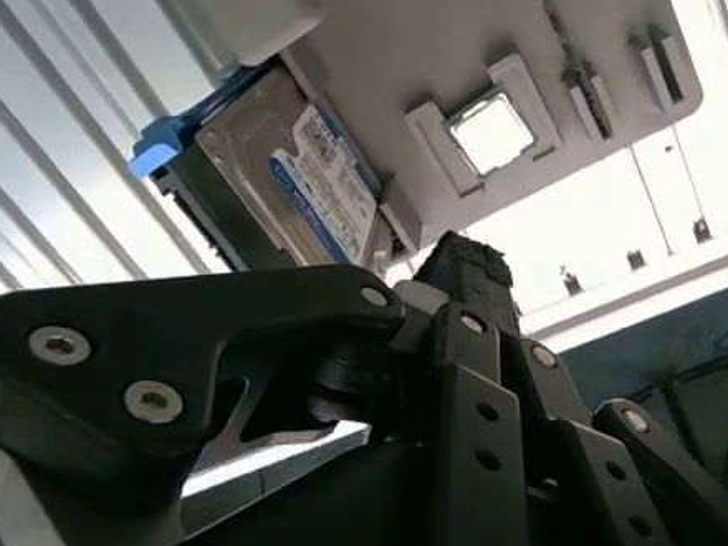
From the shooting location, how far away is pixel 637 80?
32.3 centimetres

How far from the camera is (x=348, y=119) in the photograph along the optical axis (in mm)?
352

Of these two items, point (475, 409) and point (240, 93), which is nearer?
point (475, 409)

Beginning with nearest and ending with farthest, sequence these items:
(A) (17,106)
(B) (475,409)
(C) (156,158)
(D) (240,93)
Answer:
(B) (475,409) < (C) (156,158) < (D) (240,93) < (A) (17,106)

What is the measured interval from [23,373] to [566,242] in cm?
34.6

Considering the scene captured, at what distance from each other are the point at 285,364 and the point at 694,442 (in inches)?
56.69

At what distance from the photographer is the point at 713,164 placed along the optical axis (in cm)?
34.6

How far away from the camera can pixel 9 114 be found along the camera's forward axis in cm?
38.6

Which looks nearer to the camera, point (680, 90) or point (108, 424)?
point (108, 424)

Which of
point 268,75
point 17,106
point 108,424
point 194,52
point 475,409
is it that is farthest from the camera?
point 17,106

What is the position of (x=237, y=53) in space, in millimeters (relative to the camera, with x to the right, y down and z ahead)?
(-38, -67, 209)

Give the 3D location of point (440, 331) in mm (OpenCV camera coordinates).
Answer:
(14, 11, 119)

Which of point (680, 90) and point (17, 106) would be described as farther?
point (17, 106)

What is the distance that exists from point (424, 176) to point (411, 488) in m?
0.29

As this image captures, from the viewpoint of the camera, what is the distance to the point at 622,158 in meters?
0.35

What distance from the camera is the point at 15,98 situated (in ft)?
1.25

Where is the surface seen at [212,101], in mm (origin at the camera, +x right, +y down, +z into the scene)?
(-53, -61, 243)

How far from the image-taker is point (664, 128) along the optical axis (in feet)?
1.10

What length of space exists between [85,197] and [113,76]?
0.255 feet

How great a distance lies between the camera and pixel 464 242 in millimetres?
172

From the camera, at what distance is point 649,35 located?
313mm

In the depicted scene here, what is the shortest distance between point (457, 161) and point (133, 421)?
0.965ft

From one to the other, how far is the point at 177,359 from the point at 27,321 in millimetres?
17
